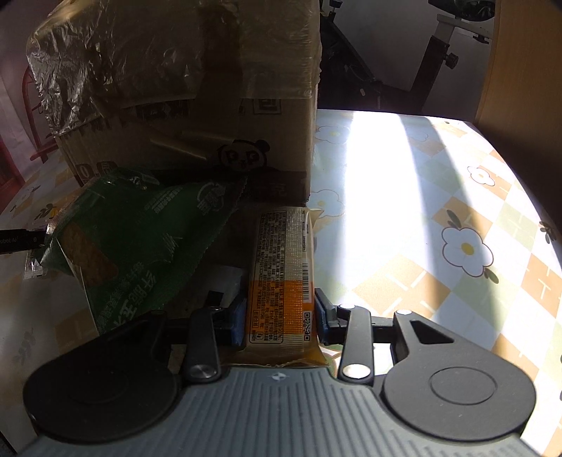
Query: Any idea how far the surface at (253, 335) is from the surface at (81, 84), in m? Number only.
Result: 0.248
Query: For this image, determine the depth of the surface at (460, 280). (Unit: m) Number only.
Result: 0.167
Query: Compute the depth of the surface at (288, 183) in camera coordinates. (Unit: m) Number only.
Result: 0.218
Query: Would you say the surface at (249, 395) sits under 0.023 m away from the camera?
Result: No
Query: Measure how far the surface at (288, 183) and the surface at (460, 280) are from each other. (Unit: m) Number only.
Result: 0.163
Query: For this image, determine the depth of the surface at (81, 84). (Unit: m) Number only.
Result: 0.157
